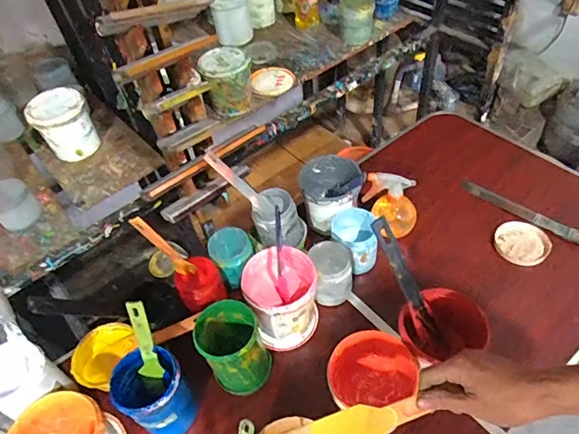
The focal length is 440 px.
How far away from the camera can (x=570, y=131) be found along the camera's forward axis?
1.81 m

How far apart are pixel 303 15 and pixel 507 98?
1.06 metres

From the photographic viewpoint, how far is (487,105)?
134.4 centimetres

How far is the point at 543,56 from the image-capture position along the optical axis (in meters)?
2.07

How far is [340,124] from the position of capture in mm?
1987

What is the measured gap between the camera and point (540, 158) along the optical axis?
1016mm

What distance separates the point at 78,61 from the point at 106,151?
456 mm

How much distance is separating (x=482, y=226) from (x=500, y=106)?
3.876ft

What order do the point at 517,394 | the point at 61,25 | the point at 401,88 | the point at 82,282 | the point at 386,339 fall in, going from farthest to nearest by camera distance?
the point at 401,88
the point at 82,282
the point at 61,25
the point at 386,339
the point at 517,394

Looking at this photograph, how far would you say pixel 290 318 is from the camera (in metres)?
0.74

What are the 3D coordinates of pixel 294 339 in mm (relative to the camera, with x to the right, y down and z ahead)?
(9, 225, 796)

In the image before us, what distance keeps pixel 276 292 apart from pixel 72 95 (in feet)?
2.18

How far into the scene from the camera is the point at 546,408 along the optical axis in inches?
16.93

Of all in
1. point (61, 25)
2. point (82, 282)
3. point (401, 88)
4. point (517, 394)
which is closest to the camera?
point (517, 394)

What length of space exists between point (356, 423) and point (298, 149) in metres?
1.61

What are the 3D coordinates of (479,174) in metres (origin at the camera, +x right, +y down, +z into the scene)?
(0.457, -0.103, 1.048)

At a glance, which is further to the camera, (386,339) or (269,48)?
(269,48)

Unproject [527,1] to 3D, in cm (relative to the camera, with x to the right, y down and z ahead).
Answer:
(99.2, -90.2, 182.0)

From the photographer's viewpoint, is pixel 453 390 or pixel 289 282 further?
pixel 289 282

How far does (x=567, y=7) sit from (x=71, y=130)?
190.7cm

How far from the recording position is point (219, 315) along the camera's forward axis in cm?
72.4

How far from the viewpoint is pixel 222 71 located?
3.360 feet

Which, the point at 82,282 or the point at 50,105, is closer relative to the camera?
the point at 50,105
